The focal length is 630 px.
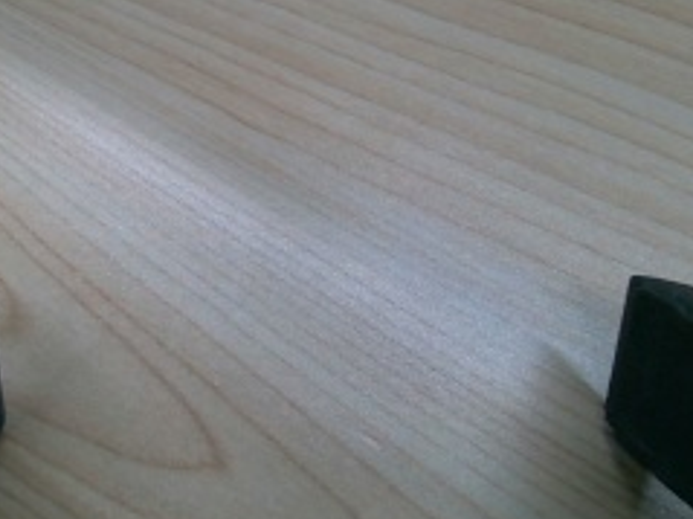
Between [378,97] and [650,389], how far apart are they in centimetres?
7.1

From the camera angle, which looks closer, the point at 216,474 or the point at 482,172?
the point at 216,474

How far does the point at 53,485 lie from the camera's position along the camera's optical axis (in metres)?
0.09

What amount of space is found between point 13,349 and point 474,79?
10.0cm

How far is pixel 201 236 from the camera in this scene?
106 mm

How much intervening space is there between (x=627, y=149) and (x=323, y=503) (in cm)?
8.7

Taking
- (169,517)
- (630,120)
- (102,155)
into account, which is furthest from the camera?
(630,120)

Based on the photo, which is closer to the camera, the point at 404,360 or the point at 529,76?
the point at 404,360

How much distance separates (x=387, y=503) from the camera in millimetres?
92

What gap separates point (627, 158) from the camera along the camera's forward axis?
126 millimetres

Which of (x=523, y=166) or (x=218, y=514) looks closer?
(x=218, y=514)

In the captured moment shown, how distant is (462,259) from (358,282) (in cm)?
1.9

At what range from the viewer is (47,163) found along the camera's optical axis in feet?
0.35

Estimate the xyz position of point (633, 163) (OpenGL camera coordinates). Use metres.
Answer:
(0.052, 0.018, -0.126)

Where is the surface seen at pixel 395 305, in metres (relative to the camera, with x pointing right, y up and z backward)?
(0.008, -0.008, -0.106)

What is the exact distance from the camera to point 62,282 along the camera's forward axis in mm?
98

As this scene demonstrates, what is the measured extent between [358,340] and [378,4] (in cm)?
7.6

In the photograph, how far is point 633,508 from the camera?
0.10 metres

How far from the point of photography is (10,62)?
0.12m

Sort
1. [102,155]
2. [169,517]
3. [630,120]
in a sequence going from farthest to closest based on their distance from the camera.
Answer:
1. [630,120]
2. [102,155]
3. [169,517]

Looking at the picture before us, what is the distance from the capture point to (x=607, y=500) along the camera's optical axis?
0.318 ft

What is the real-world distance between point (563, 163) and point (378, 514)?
0.237 ft

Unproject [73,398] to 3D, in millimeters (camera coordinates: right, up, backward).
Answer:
(-41, -21, -91)
